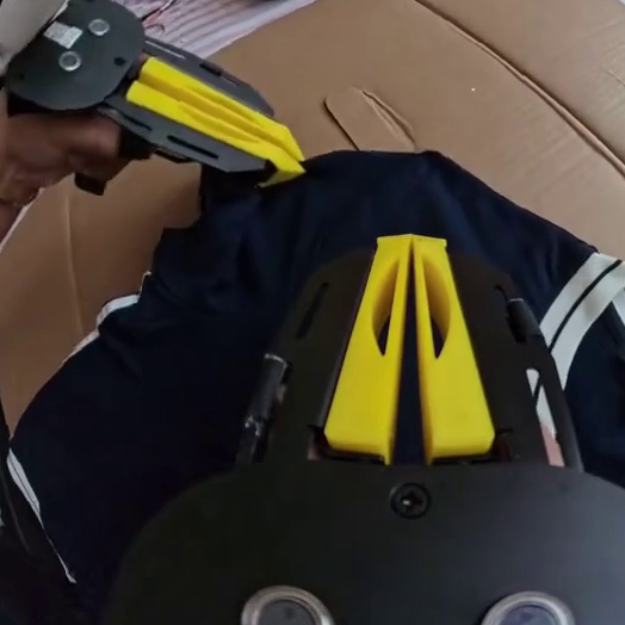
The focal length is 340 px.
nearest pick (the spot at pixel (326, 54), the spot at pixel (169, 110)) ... spot at pixel (169, 110)
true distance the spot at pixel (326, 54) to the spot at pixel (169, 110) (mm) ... 267
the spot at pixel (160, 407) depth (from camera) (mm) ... 299
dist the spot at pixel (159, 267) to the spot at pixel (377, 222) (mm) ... 205
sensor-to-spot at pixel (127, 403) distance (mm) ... 314
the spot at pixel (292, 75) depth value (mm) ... 352
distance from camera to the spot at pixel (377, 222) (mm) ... 270
